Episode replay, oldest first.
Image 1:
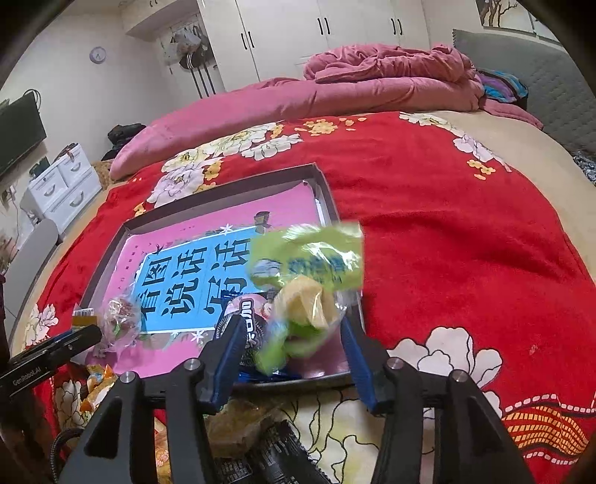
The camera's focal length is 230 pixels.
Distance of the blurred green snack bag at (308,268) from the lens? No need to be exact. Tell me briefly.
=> Around 12 cm.
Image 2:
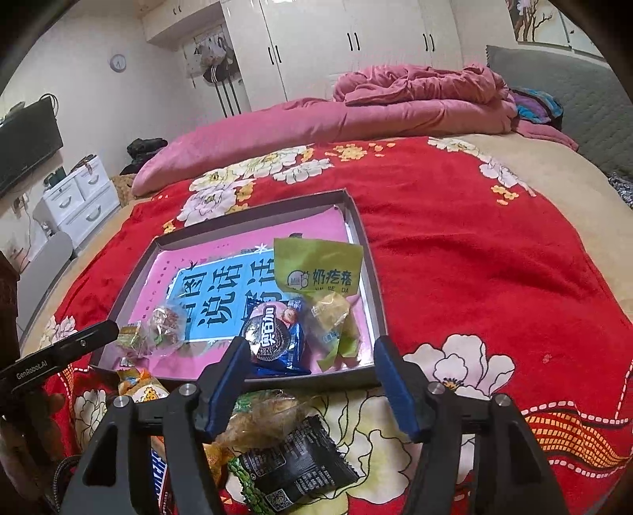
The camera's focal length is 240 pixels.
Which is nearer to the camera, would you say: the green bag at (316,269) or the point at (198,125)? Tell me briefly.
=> Closer: the green bag at (316,269)
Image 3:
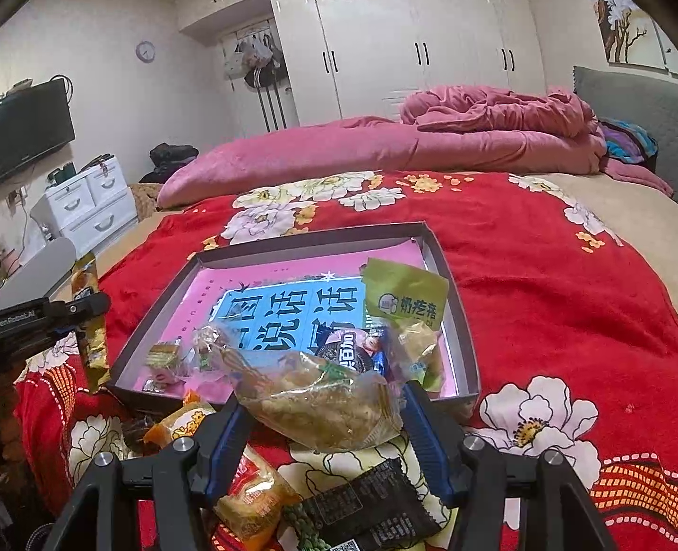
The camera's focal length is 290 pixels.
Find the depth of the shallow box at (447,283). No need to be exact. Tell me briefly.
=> Depth: 22 cm.
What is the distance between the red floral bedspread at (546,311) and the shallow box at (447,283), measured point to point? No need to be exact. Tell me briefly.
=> Approximately 11 cm.
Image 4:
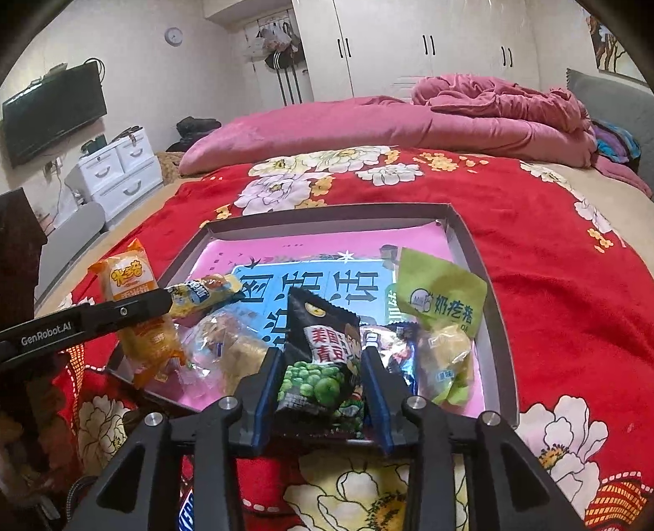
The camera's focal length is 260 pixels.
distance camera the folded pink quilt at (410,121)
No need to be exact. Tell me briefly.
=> Estimated at 53 cm.
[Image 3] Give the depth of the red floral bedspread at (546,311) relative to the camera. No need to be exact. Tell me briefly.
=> Looks like 21 cm.
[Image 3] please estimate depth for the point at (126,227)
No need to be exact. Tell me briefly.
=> Depth: 136 cm.
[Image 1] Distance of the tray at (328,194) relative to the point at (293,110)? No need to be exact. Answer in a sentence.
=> They're about 45 cm apart.
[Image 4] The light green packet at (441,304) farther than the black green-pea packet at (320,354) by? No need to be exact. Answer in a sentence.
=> My estimate is 3 cm.
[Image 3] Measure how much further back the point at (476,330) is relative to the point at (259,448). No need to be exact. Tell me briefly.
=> 5 cm.
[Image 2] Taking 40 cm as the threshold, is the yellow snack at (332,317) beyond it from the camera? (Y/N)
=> N
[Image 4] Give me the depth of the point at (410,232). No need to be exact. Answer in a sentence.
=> The point at (410,232) sits about 26 cm away.
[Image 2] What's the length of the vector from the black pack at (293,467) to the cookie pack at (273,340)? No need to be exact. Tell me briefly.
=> About 9 cm, straight-line.
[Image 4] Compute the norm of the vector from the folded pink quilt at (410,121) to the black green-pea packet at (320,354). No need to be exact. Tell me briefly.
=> 61 cm
